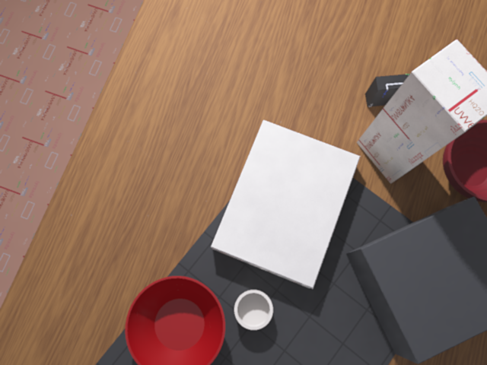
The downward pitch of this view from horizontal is 77 deg.
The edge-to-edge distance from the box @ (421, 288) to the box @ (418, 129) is 4.7cm.
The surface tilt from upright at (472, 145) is 47 deg.
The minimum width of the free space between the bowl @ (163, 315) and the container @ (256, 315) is 1.5cm.
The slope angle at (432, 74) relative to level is 0 deg.
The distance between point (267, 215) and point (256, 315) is 10.1cm.
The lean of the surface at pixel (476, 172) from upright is 90 deg.
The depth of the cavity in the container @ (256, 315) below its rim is 1.5cm.
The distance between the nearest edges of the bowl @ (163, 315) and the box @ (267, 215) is 3.6cm.
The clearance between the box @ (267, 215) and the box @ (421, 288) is 2.3cm.
